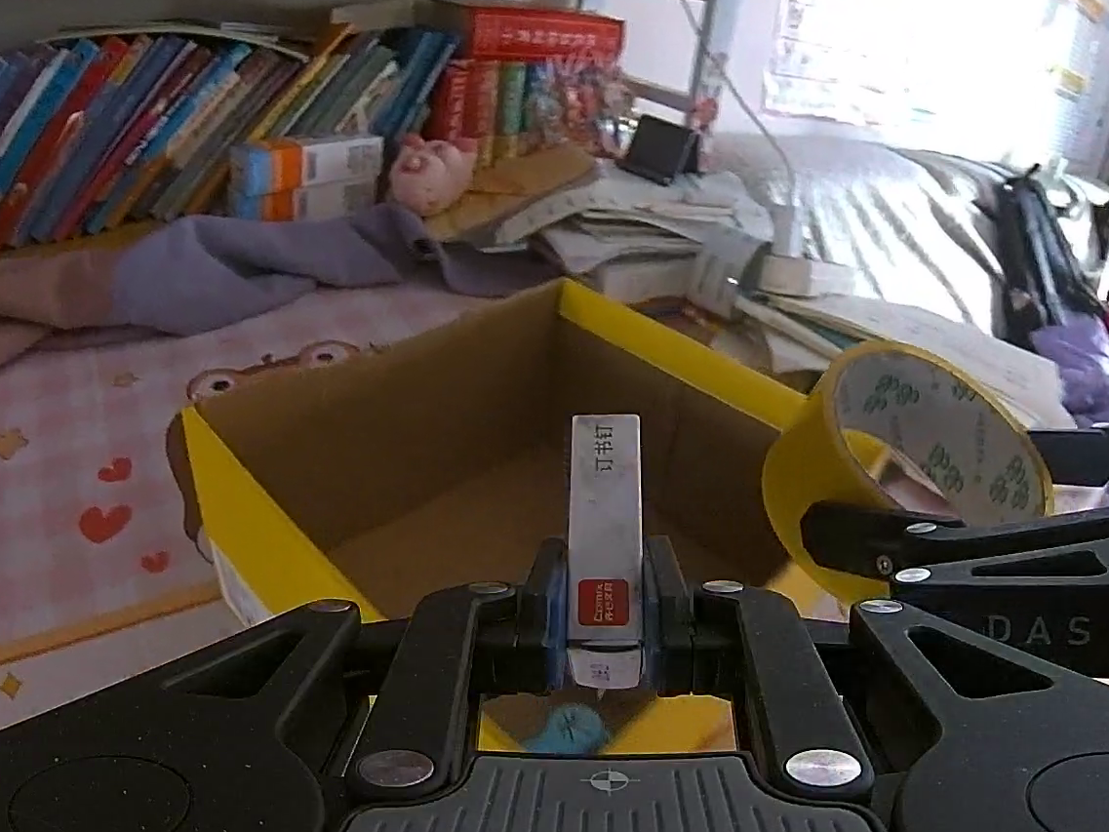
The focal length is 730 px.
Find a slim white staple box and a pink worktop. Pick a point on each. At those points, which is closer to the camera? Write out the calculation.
Slim white staple box: at (606, 536), depth: about 13.6 cm
Pink worktop: at (74, 449), depth: about 38.5 cm
Compare the depths: 13.6 < 38.5
Answer: slim white staple box
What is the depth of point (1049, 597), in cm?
10.7
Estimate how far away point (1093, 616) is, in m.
0.102
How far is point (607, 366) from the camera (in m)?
0.429
